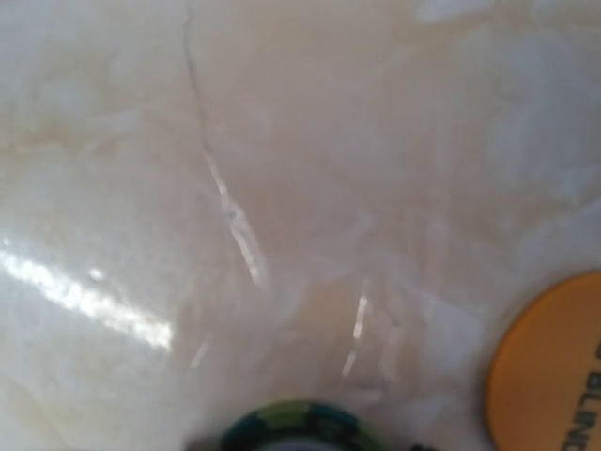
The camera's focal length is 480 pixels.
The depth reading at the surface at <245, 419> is 0.093 m.
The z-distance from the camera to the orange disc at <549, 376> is 0.089 m.
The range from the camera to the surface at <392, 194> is 0.088 m.
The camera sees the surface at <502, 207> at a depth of 0.088 m.
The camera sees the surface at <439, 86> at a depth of 0.085 m.
